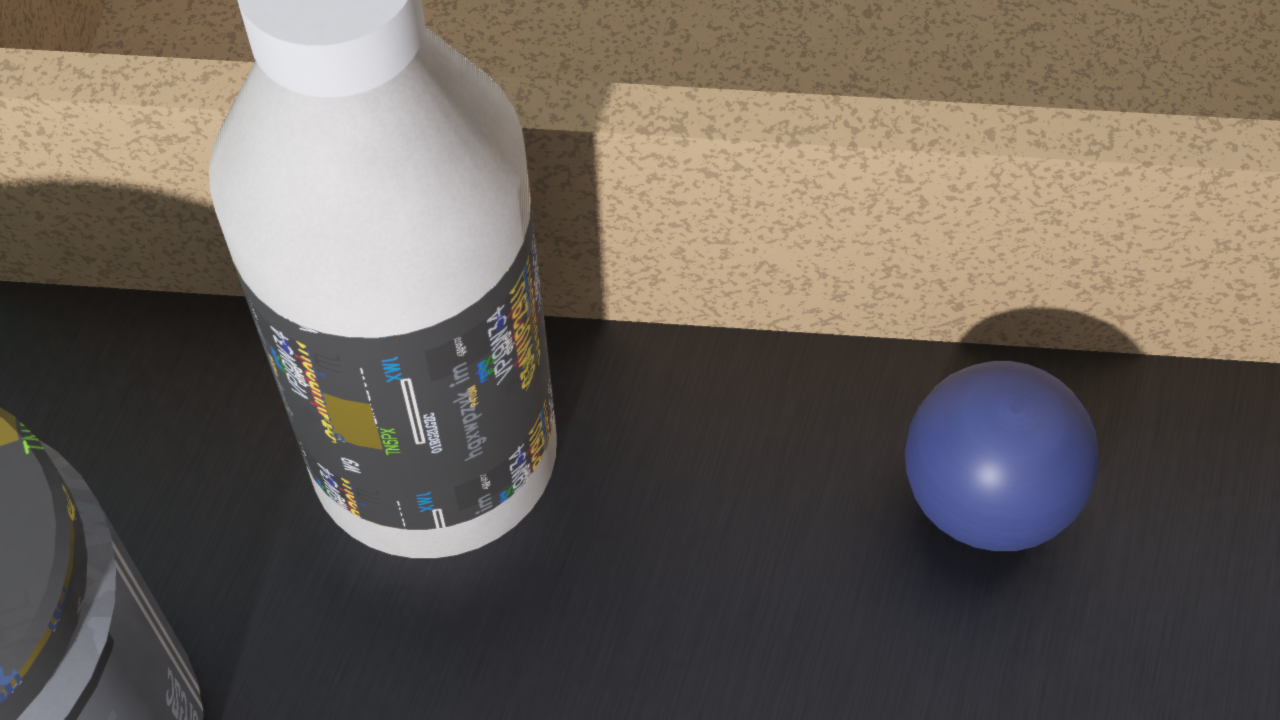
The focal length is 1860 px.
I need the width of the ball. Maybe 1.6 in.
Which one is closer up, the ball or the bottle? The bottle is closer.
